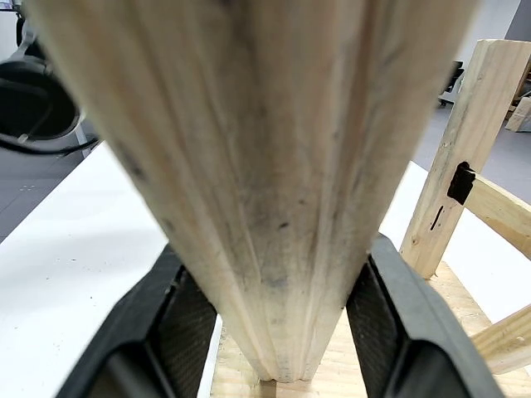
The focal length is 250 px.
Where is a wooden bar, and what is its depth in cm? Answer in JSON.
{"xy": [493, 74], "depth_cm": 15.9}
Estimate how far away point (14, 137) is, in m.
0.18
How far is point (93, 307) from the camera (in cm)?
23.1
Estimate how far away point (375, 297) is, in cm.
6.1
